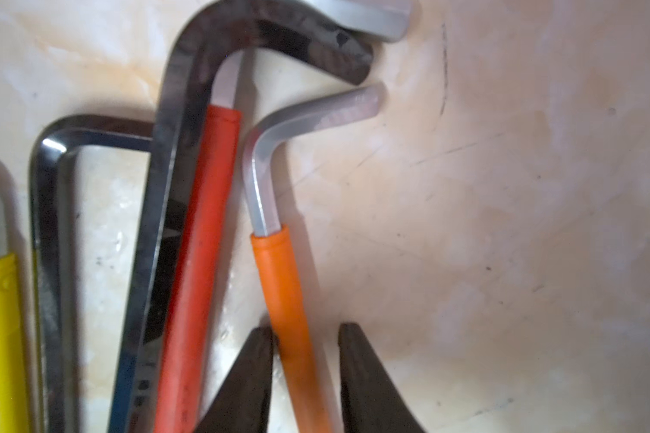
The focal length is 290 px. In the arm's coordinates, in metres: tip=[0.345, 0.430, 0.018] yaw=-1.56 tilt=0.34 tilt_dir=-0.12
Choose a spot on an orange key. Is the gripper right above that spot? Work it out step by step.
Orange key: pixel (283, 282)
Where the gripper would land: (315, 352)
Gap right in the picture ≈ -0.010 m
Gap up in the picture ≈ 0.025 m
Picture right, in the arm's axes = (cos(yaw), sin(yaw)) = (cos(-1.56), sin(-1.56)) = (0.011, -1.000)
Picture up, in the arm's axes = (-sin(yaw), cos(yaw)) = (1.000, 0.011)
Move = gap right · picture right + gap up · picture up = -0.010 · (0.011, -1.000) + 0.025 · (1.000, 0.011) = (0.025, 0.010) m
New position = tip + move = (0.345, 0.430) + (0.025, 0.010) = (0.370, 0.440) m
Distance to move = √(0.025² + 0.010²) = 0.027 m
Lined up (within 0.02 m)? 0.027 ≥ 0.02, so no
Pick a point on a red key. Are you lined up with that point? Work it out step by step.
Red key: pixel (199, 243)
Where the gripper would land: (315, 352)
Gap right in the picture ≈ -0.033 m
Gap up in the picture ≈ 0.037 m
Picture right, in the arm's axes = (cos(yaw), sin(yaw)) = (cos(-1.56), sin(-1.56)) = (0.011, -1.000)
Picture up, in the arm's axes = (-sin(yaw), cos(yaw)) = (1.000, 0.011)
Move = gap right · picture right + gap up · picture up = -0.033 · (0.011, -1.000) + 0.037 · (1.000, 0.011) = (0.037, 0.033) m
New position = tip + move = (0.345, 0.430) + (0.037, 0.033) = (0.382, 0.463) m
Distance to move = √(0.037² + 0.033²) = 0.050 m
Lined up (within 0.02 m)? 0.050 ≥ 0.02, so no
